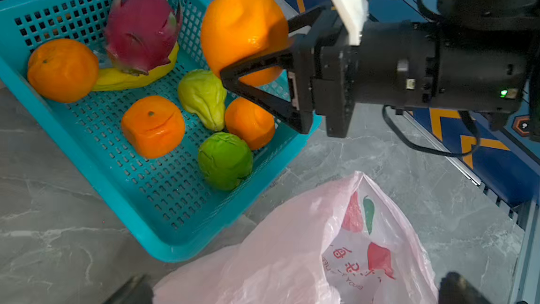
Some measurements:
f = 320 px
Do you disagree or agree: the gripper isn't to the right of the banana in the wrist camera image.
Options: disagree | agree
disagree

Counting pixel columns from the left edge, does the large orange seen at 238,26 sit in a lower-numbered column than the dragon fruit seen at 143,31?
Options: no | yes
no

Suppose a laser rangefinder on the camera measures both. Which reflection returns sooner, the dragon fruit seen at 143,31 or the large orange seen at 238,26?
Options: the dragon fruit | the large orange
the large orange

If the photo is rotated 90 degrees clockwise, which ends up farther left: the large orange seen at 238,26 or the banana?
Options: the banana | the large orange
the banana

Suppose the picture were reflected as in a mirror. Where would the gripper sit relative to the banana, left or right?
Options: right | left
left

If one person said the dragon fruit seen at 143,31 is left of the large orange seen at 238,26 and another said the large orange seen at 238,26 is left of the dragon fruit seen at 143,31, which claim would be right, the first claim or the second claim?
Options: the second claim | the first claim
the first claim

